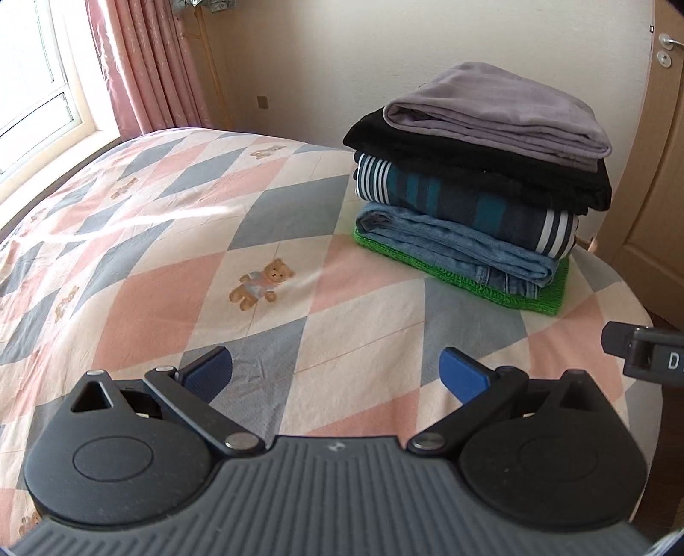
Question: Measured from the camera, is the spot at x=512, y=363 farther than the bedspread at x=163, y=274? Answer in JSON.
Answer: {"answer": false}

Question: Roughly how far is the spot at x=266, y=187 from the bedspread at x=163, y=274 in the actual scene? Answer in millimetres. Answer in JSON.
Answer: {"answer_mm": 209}

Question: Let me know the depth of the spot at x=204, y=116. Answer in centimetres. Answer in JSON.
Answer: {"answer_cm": 165.7}

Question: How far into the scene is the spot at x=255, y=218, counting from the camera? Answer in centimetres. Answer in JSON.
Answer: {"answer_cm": 41.9}

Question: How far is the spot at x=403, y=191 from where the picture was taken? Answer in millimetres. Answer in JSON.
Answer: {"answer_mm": 318}

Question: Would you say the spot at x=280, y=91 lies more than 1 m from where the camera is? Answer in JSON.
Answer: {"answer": true}

